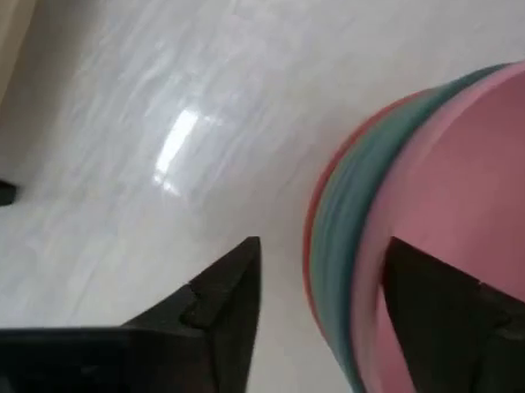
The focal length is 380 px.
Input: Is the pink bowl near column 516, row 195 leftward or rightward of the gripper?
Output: right
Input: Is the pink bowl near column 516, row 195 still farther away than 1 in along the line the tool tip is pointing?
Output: yes
